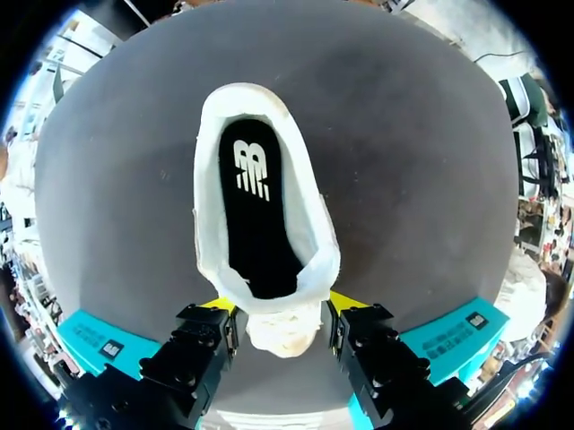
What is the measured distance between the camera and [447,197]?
0.721ft

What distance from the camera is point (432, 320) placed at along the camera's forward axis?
26.3cm

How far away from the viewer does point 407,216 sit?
0.223 m

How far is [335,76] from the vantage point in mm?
188

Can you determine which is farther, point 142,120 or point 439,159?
point 439,159

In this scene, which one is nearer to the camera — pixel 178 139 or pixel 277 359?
pixel 178 139

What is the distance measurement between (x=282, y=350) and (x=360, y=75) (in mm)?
357

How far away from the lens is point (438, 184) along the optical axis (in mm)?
216

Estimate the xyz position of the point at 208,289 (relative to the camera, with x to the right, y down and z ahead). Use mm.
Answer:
(-105, 96, 232)

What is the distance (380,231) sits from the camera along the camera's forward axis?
22.5 cm

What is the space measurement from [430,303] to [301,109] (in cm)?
38.9

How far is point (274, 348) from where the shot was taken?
0.570 ft

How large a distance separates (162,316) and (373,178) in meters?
0.384

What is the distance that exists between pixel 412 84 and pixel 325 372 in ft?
1.722

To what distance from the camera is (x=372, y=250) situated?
0.229m

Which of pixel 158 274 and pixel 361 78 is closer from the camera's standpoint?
pixel 361 78

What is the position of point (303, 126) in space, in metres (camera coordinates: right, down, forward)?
(0.021, -0.107, 0.200)

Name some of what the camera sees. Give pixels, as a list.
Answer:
- black insole [256,225]
